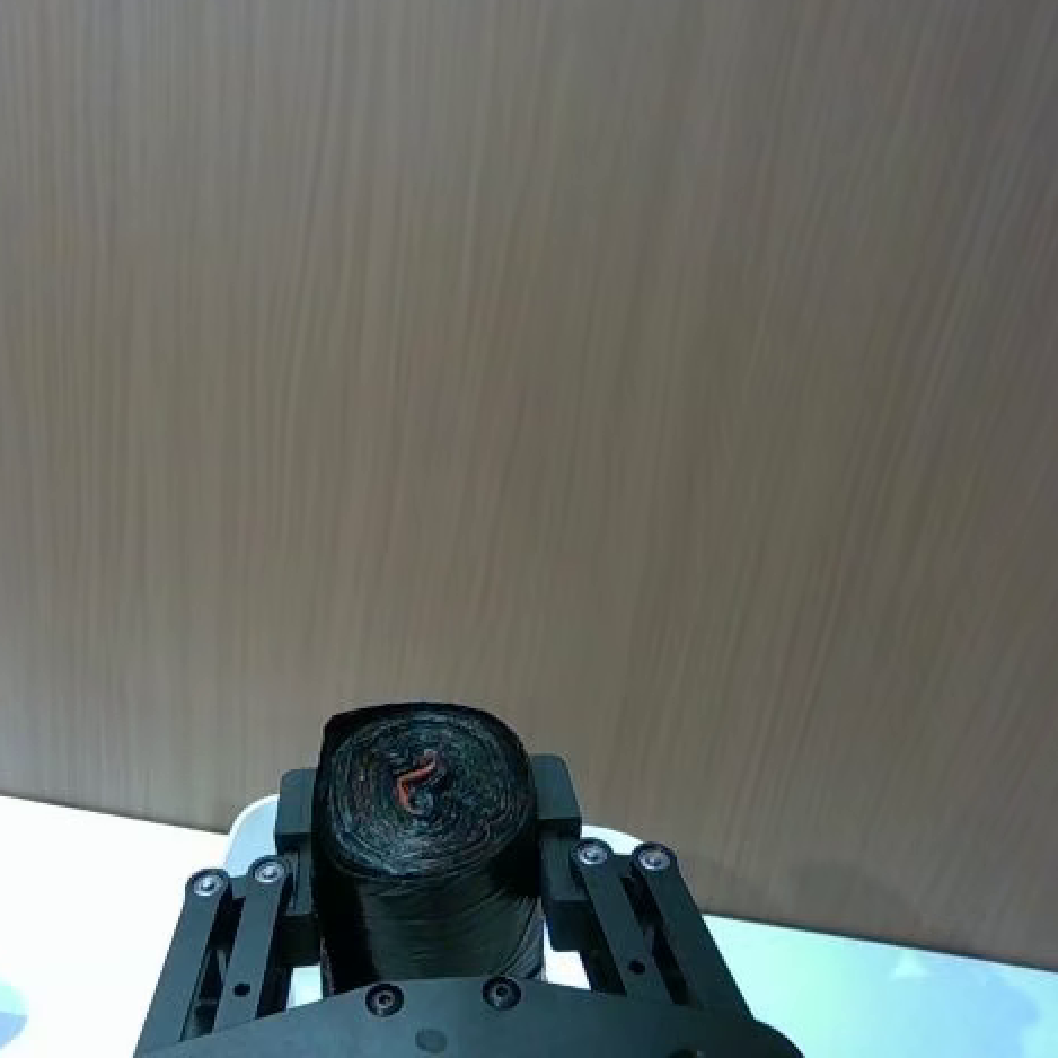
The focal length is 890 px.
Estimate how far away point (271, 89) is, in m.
0.401
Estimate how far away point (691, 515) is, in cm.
44.6
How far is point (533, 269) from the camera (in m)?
0.414
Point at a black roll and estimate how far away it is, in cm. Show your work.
Position in the image: (425, 838)
Edge pixels: (314, 851), (534, 838)
Size in the image = √((534 − 314)² + (851 − 838)²) = 220 px
Real size ≈ 3.5 cm
Distance = focal length × real size / size in the image = 890 × 3.5 / 220 = 14.2 cm
